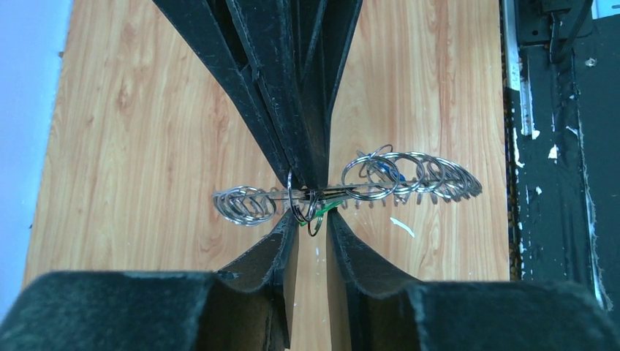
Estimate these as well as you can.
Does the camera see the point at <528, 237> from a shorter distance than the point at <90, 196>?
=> Yes.
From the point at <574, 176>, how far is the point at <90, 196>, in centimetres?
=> About 65.7 centimetres.
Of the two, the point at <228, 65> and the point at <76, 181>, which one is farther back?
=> The point at <76, 181>.
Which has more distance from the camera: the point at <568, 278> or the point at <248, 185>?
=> The point at <248, 185>.
